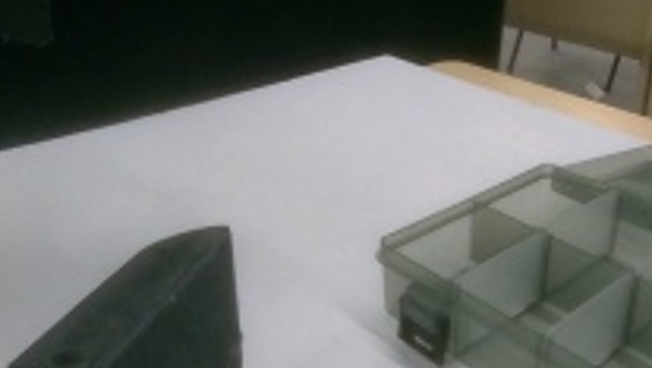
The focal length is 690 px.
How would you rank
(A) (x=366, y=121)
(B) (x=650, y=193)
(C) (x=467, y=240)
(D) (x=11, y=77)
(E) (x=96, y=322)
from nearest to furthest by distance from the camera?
(E) (x=96, y=322) → (C) (x=467, y=240) → (B) (x=650, y=193) → (A) (x=366, y=121) → (D) (x=11, y=77)

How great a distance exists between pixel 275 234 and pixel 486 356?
169 mm

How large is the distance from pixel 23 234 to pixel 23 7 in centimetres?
17.8

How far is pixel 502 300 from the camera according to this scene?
1.001ft

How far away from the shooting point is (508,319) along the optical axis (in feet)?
0.828

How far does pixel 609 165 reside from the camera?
0.427m

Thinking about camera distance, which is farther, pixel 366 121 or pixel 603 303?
pixel 366 121

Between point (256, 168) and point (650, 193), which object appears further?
point (256, 168)

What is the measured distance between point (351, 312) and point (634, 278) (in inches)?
5.28

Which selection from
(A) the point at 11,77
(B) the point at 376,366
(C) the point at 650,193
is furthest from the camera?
(A) the point at 11,77

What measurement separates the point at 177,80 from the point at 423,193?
2.212 feet

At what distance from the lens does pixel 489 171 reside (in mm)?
466

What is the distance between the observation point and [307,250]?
1.281 feet

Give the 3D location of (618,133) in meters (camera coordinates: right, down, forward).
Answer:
(0.232, -0.041, 0.516)

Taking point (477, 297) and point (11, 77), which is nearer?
point (477, 297)

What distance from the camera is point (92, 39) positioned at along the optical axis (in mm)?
945

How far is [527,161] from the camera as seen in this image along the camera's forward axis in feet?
1.563

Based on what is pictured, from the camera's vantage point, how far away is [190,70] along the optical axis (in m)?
1.053

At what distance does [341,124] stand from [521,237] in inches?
10.24

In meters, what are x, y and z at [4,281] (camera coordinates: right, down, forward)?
(-0.164, 0.052, 0.382)

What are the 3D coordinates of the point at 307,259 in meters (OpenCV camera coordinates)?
(-0.009, 0.042, 0.381)

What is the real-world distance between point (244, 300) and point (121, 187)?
0.541ft

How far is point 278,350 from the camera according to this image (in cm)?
31.3
